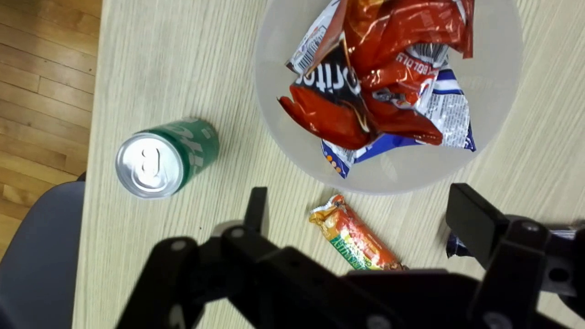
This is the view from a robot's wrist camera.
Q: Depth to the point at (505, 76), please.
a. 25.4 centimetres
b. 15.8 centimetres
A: a
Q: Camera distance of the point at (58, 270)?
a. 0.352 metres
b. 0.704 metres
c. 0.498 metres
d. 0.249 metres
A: b
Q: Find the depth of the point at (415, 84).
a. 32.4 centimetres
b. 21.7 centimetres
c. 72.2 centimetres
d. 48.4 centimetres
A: b
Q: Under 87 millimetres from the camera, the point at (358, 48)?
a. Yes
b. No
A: b
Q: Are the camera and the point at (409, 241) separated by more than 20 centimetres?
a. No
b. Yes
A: b
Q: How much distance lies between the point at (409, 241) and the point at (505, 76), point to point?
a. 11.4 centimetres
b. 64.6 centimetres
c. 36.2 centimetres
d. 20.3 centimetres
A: d
